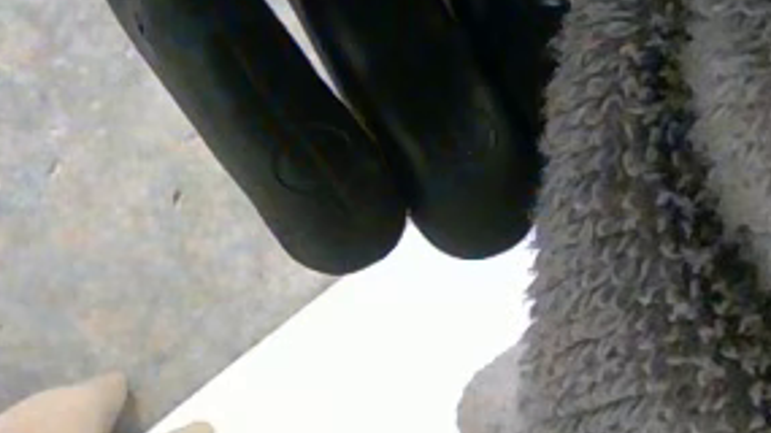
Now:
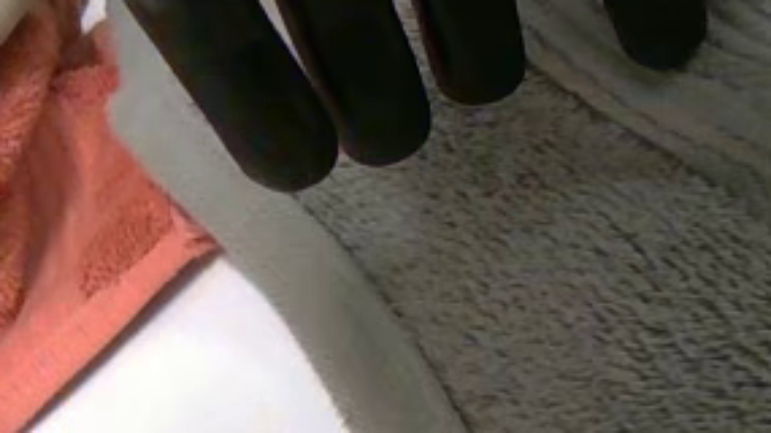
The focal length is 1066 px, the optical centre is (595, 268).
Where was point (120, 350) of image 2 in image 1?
out of view
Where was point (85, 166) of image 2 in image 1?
out of view
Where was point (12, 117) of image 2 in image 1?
out of view
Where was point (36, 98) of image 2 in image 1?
out of view
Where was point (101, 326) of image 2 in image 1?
out of view
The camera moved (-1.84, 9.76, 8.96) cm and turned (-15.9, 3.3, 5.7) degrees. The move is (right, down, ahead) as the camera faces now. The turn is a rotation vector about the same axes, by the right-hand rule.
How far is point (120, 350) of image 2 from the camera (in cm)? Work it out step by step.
In image 1: out of view, so can't triangulate
Estimated depth ≈ 22.8 cm
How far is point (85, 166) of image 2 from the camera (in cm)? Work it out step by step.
In image 1: out of view, so can't triangulate
Estimated depth ≈ 30.0 cm
